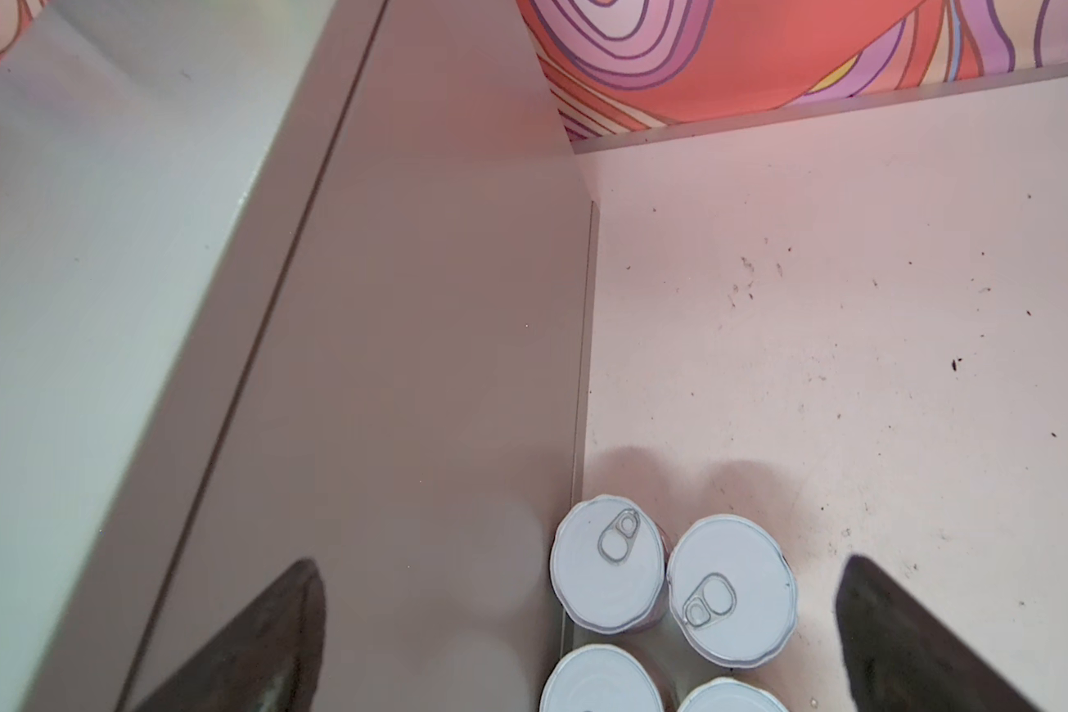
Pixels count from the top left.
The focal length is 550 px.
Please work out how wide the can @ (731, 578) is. Maybe 73 millimeters.
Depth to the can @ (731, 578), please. Roughly 329 millimeters from the viewpoint.
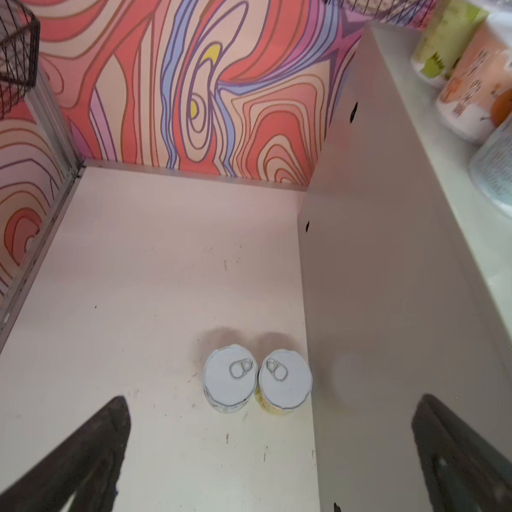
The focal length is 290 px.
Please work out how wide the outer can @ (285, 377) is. Maybe 73 millimeters.
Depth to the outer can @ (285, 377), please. Roughly 395 millimeters from the viewpoint.
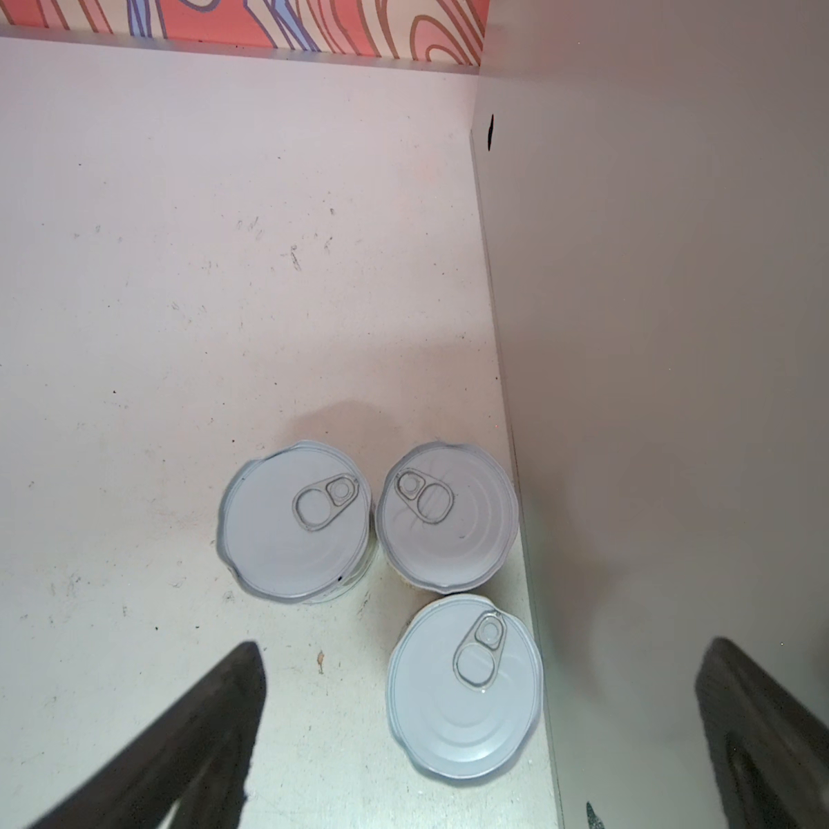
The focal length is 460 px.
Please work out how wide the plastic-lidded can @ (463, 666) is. Maybe 73 millimeters.
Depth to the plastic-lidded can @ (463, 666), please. Roughly 220 millimeters from the viewpoint.
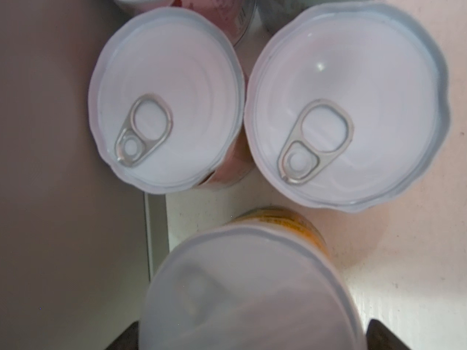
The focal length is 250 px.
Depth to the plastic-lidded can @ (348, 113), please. Roughly 92 millimeters from the viewpoint.
